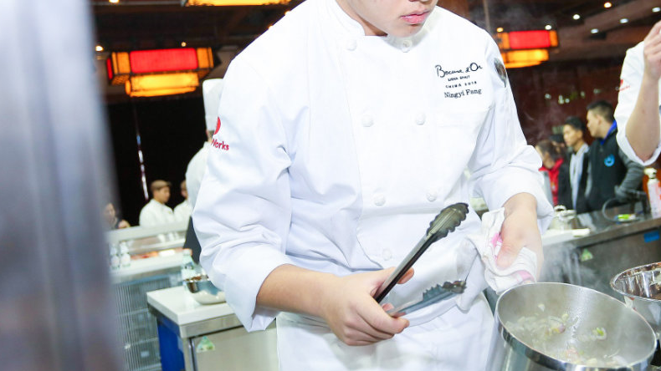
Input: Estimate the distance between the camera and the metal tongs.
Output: 1.3 m
